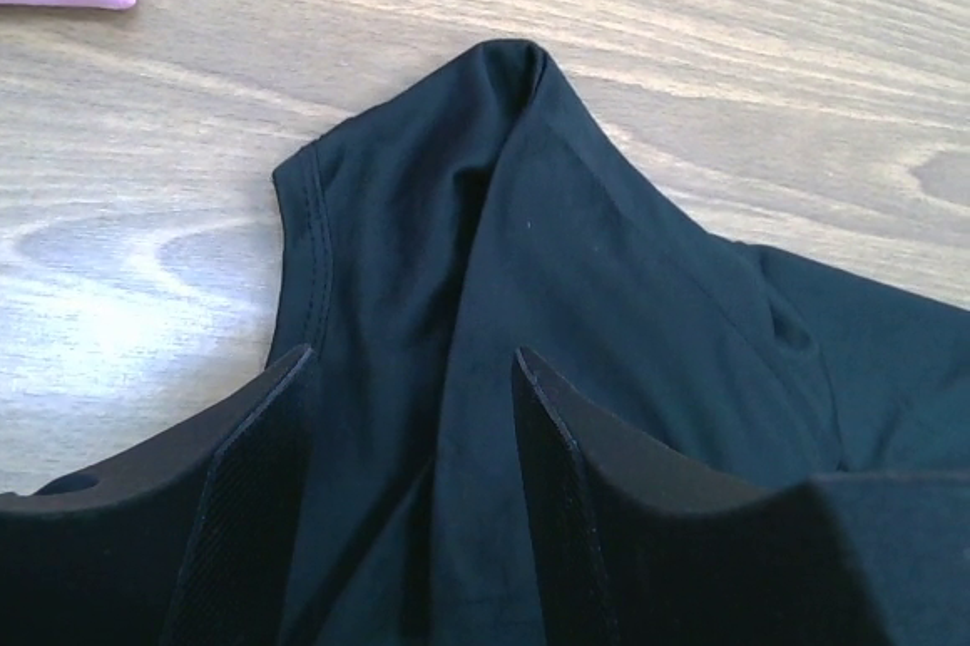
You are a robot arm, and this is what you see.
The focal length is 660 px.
the black t-shirt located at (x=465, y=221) separation from fingertips: 77 mm
